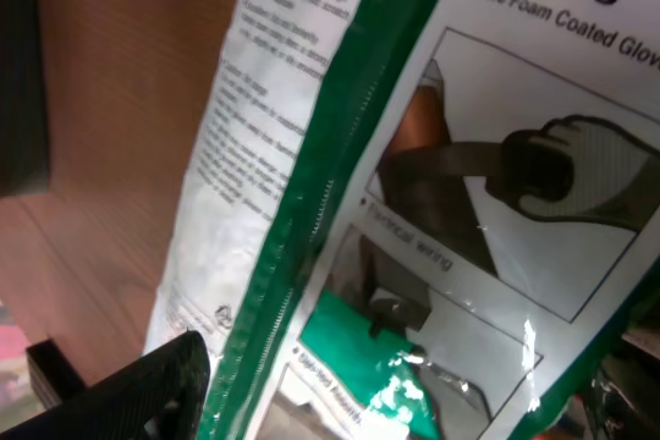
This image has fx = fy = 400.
Which way should you move, and how far in each direction, so you point directly at the green packet located at (x=462, y=185)? -> right by 16 mm / up by 43 mm
How far should the end effector advance along its axis to be level with the green packet located at (x=462, y=185)? -> about 5 mm
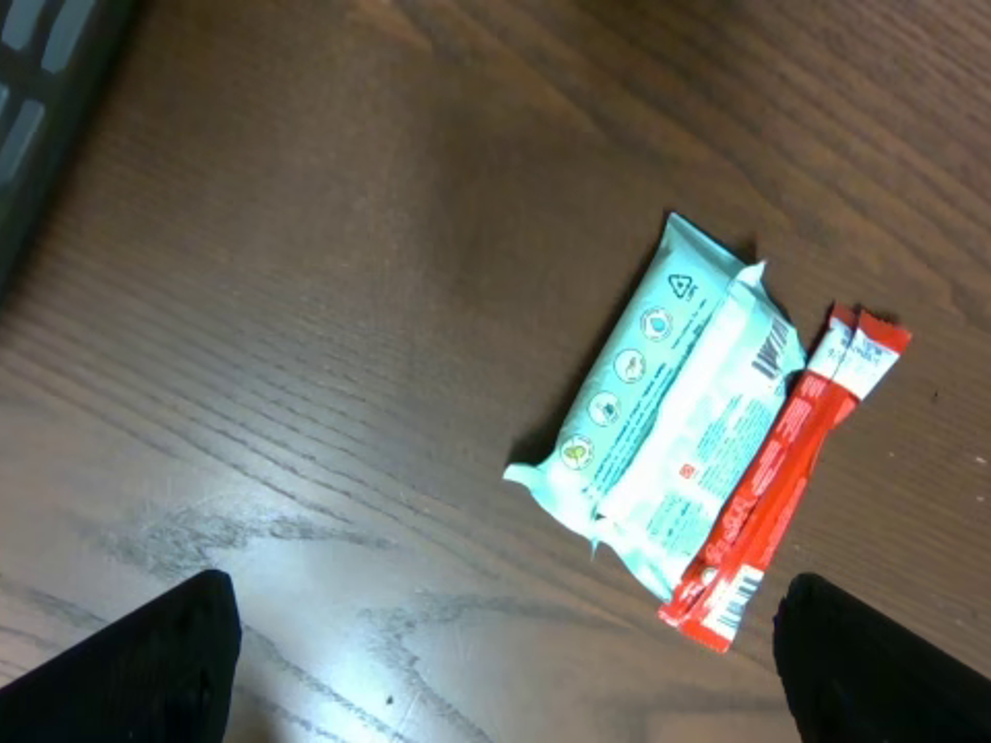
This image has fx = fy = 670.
How far should the end effector advance along its axis to be level with the teal packet located at (x=684, y=391)? -> about 154 mm
